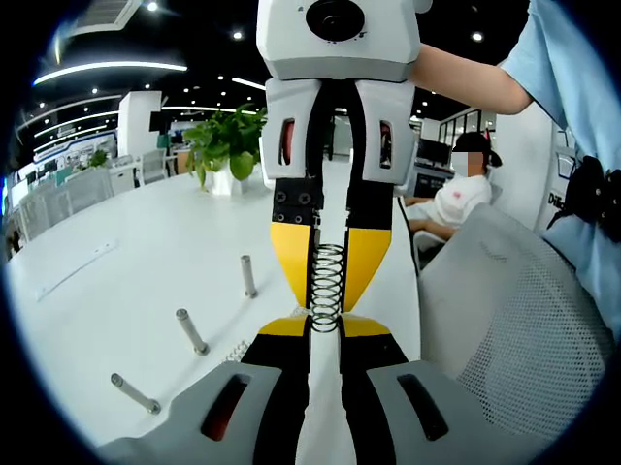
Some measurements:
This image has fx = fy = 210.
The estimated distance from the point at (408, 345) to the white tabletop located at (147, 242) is 19.2in.
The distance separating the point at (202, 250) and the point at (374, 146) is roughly 13.5in.
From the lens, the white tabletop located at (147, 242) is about 12.5in away.
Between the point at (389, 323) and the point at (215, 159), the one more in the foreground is the point at (389, 323).
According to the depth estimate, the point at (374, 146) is 3.5in from the camera.
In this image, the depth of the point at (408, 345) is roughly 7.2in.
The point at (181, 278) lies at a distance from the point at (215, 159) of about 17.0in.
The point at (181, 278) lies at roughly 9.8in from the camera.
